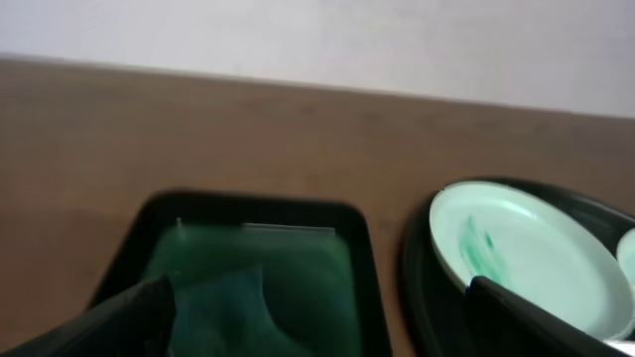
Q: The plate located at (525, 263) closer than 0.4 m to the fingertips?
A: yes
